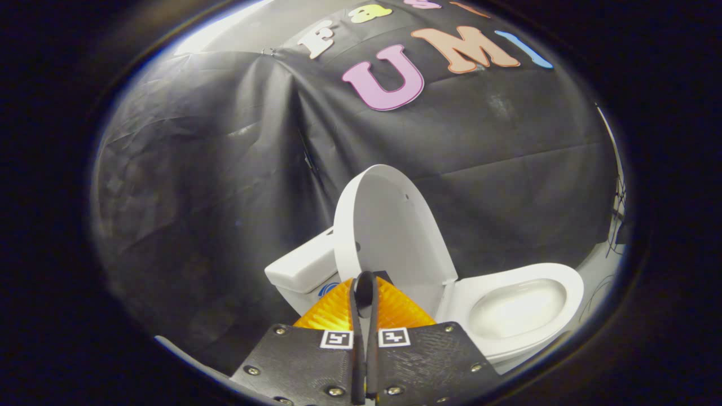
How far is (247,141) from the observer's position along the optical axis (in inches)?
21.33

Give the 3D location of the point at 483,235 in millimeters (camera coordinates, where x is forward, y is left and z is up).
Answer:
(606, -452, -113)

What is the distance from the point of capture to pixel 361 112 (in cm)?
67.8

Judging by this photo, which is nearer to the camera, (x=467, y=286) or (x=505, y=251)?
(x=467, y=286)

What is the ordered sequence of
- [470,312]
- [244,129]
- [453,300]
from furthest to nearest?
[244,129], [453,300], [470,312]

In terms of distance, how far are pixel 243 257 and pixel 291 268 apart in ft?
1.35

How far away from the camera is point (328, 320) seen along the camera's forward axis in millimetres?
85

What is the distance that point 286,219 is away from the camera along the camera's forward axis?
59.1 centimetres

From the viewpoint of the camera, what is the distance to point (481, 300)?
0.37m

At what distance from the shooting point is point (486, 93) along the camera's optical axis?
409 millimetres

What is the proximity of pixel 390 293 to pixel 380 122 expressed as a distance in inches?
28.44

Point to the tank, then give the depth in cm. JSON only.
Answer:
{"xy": [302, 268], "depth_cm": 22.3}

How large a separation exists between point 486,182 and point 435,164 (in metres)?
0.20

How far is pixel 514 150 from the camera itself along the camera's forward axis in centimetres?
44.2

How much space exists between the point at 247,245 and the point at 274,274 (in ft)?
1.19

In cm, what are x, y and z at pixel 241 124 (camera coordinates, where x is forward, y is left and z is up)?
(52.6, 48.5, 38.3)

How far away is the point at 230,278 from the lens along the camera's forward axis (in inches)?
18.15

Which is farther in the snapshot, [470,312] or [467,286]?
[467,286]
